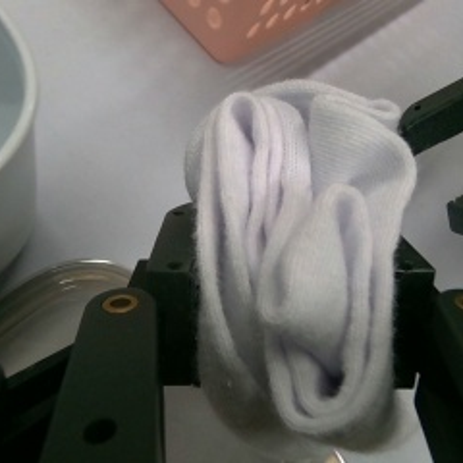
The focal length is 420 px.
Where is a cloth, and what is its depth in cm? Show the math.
Pixel: (299, 163)
Opposite edges: (199, 270), (392, 270)
Size in the image = 392 - 199 = 193 px
Actual size: about 3.4 cm
Distance from the camera = focal length * actual size / size in the image = 420 * 3.4 / 193 = 7.4 cm
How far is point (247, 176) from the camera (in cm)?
7.8
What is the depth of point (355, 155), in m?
0.080
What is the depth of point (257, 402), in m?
0.078
